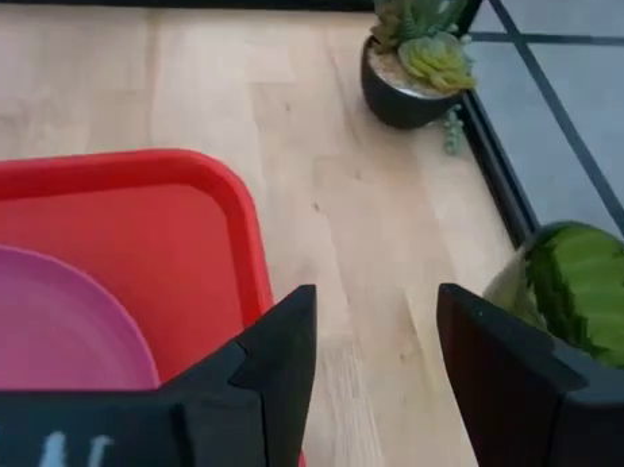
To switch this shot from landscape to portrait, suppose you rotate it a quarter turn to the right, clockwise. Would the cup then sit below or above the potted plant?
below
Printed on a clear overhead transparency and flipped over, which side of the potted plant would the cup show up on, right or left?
left
